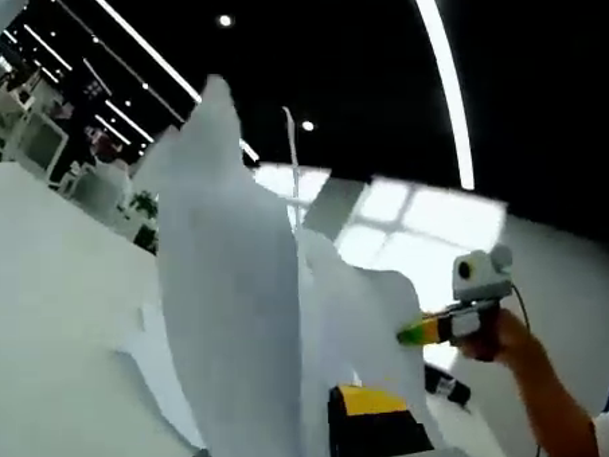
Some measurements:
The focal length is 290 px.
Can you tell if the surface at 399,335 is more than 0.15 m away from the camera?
yes

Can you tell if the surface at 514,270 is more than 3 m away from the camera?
no

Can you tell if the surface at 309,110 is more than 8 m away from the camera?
no

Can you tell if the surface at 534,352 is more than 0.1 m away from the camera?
yes

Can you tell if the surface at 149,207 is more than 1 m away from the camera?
yes

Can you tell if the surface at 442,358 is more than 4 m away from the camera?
no

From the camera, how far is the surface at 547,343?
I'd say 1.55 m.

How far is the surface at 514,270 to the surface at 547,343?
Estimated: 0.77 m.

